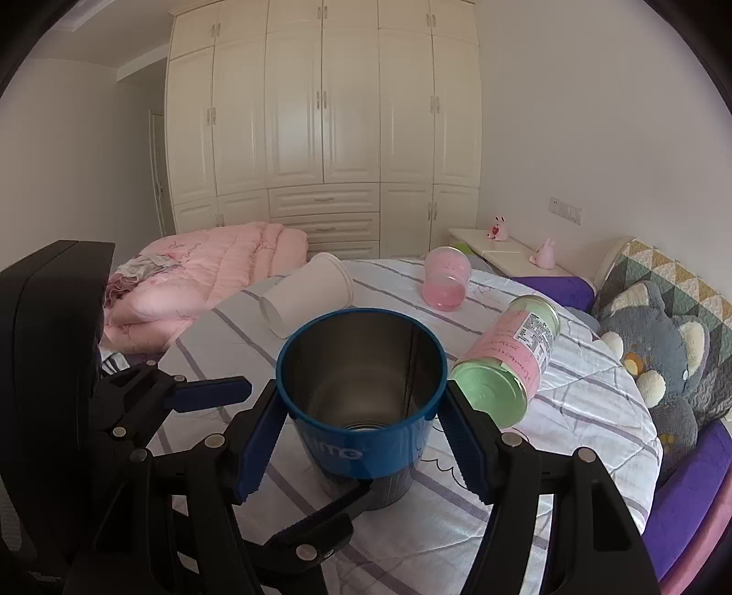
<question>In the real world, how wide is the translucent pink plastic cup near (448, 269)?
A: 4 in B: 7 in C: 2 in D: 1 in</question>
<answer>C</answer>
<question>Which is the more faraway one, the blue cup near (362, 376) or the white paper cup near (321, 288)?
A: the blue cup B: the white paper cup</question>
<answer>B</answer>
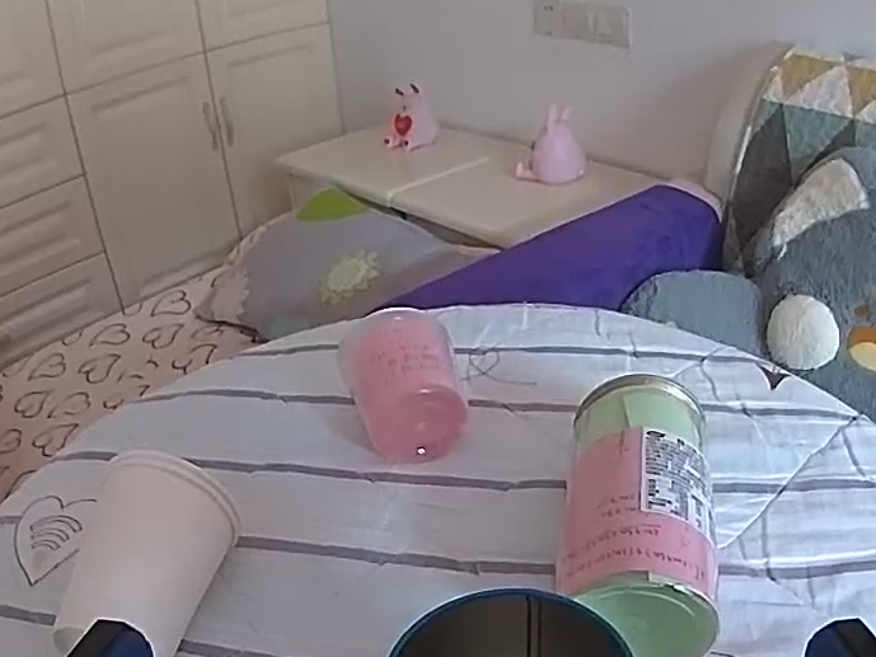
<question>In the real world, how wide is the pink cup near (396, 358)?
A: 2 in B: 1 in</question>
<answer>A</answer>
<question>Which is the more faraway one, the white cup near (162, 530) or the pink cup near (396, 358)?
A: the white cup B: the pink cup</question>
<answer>B</answer>
